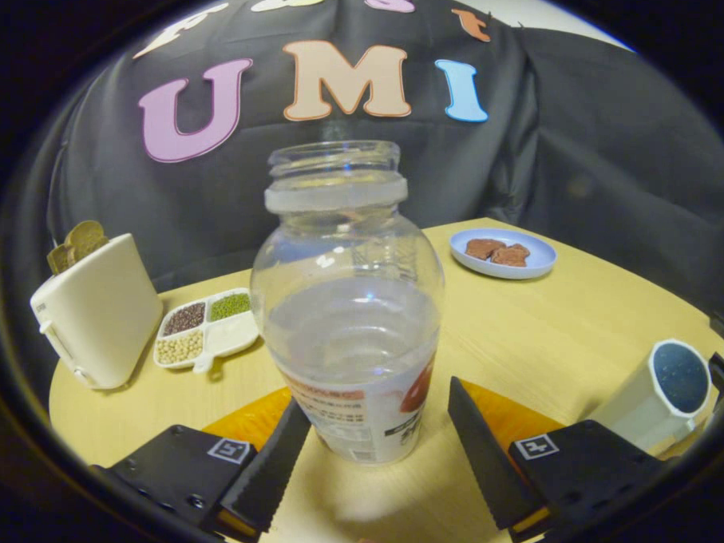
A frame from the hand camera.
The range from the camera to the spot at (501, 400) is 9.8 centimeters.
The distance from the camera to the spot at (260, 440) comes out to 7.7 centimeters.
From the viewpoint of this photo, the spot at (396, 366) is 7.5 centimeters away.
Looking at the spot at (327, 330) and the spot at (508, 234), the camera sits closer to the spot at (327, 330).
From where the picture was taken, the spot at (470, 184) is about 65.2 centimeters away.
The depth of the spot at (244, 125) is 43.9 centimeters.
